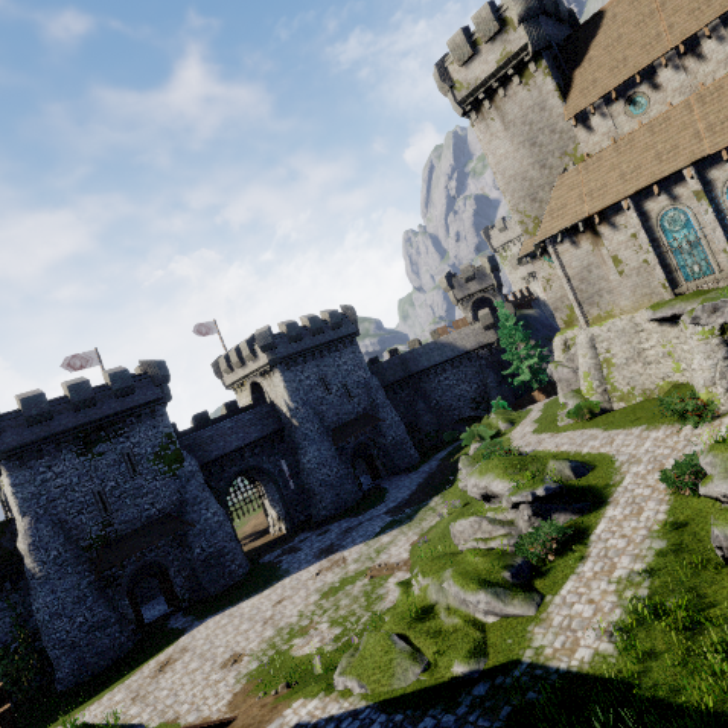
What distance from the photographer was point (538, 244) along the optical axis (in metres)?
27.5

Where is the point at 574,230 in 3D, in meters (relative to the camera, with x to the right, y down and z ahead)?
(11.93, -7.55, 26.12)

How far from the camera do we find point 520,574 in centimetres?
1497

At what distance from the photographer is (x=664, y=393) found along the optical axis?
2345 cm

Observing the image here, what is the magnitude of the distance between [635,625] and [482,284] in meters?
46.9

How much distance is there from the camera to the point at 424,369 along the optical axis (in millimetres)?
54187

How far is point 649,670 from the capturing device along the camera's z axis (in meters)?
10.2

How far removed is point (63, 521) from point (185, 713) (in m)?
16.7

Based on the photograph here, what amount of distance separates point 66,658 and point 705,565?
3386 cm

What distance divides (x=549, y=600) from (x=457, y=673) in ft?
10.3

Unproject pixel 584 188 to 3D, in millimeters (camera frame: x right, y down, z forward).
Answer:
(12249, -9794, 25495)

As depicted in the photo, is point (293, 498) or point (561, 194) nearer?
point (561, 194)

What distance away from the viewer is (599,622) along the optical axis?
12030 mm

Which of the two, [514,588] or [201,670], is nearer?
[514,588]

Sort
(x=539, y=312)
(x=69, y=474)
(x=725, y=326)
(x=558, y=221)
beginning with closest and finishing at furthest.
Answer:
(x=725, y=326) → (x=558, y=221) → (x=69, y=474) → (x=539, y=312)

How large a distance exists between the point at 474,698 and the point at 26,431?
103 feet

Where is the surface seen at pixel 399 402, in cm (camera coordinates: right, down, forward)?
(415, 408, 5426)

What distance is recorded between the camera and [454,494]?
31968 millimetres

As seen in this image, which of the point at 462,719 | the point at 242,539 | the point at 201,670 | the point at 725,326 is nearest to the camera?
the point at 462,719

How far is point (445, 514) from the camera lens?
95.1ft

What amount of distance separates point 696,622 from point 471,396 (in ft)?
141

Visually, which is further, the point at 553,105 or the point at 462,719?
the point at 553,105

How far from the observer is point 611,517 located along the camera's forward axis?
15822 millimetres
